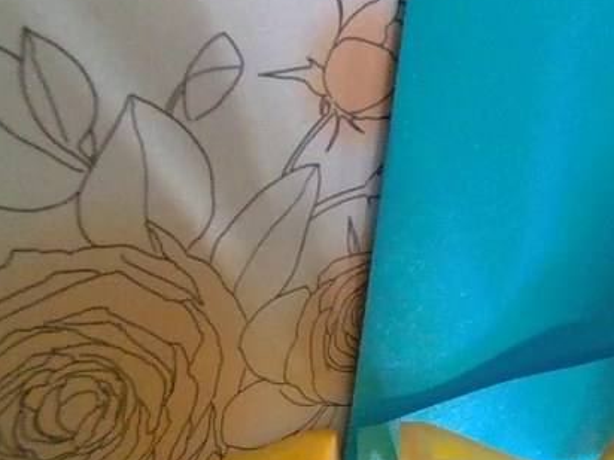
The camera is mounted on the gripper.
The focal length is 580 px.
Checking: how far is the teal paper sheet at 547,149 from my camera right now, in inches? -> 4.0 in
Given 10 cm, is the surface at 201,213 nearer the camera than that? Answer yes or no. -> yes
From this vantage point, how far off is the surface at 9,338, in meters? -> 0.062 m
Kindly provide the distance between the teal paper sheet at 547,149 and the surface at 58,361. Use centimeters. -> 8.5 cm
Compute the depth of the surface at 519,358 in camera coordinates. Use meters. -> 0.112 m
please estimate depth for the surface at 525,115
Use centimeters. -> 9.6 cm
